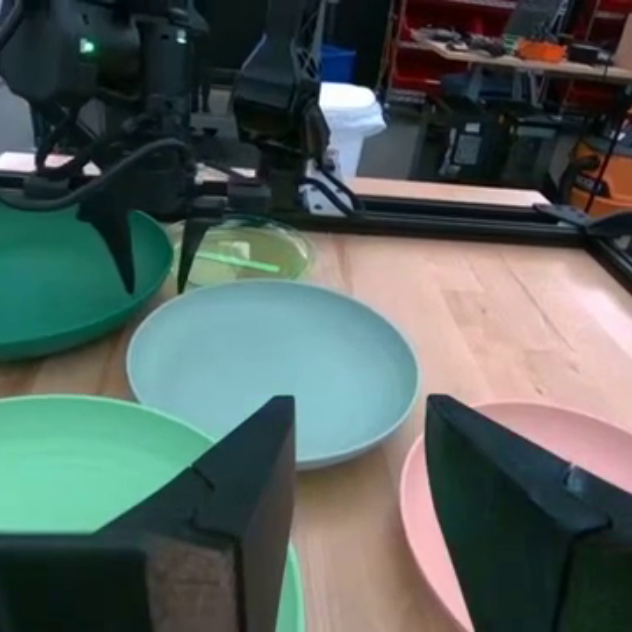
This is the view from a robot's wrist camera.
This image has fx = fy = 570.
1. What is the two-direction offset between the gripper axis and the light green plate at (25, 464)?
left by 15.5 centimeters; down by 11.8 centimeters
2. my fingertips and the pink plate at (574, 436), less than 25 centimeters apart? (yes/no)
no
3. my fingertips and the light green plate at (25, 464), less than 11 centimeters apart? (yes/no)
no
